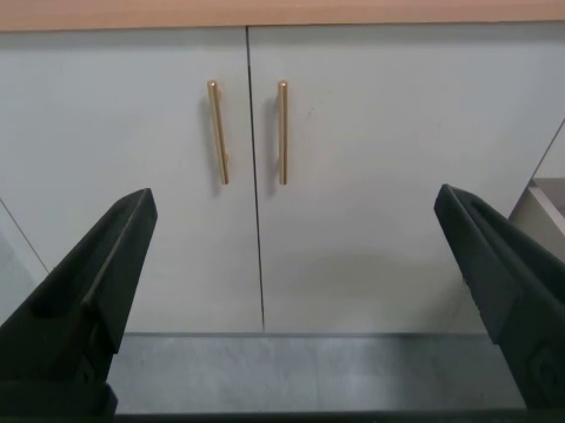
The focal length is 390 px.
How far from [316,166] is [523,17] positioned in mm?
274

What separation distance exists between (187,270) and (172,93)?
339 millimetres

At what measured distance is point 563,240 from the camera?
0.553 m

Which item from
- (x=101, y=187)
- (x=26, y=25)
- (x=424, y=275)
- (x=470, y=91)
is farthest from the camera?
(x=424, y=275)

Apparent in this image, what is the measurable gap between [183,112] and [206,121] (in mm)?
30

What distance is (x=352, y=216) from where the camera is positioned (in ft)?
1.978

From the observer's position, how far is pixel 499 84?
45.9 centimetres

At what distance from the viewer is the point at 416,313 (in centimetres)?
80.1

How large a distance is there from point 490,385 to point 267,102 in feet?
2.700

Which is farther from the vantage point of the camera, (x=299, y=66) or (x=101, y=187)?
(x=101, y=187)

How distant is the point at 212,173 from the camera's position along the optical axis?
0.534m

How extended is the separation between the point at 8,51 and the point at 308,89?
0.334 metres

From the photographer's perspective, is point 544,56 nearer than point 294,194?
Yes

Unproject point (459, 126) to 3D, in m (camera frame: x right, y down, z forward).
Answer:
(0.224, -0.108, 0.497)

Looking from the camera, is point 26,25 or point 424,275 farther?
point 424,275

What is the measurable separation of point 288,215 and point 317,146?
0.131 metres

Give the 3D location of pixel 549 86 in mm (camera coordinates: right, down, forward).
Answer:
(314, -148, 464)

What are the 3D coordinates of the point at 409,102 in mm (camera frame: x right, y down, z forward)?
(151, -131, 471)

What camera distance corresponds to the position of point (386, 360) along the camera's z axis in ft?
2.974

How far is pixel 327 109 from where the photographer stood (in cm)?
47.3

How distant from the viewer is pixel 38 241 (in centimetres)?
62.6

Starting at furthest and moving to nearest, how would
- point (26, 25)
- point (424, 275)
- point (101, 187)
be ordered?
1. point (424, 275)
2. point (101, 187)
3. point (26, 25)

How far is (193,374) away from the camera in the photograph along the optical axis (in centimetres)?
87.1
